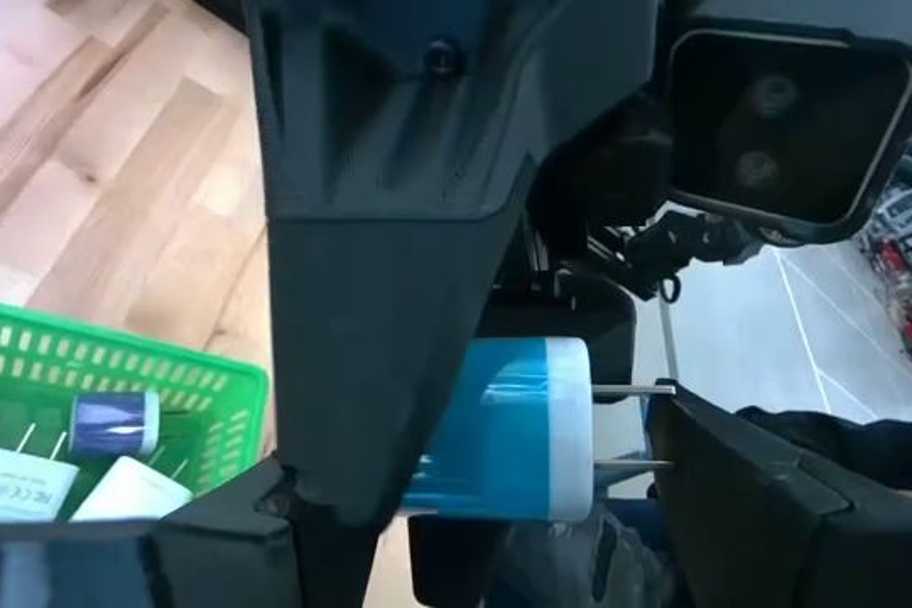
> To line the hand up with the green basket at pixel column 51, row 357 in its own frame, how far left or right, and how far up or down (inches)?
8.0 in left and 2.0 in down.
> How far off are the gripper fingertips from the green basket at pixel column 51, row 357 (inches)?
9.7 in.
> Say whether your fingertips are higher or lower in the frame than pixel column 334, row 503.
Higher.
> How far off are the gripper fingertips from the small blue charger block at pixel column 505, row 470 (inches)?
1.2 in.
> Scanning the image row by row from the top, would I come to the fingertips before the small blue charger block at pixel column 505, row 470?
Yes.
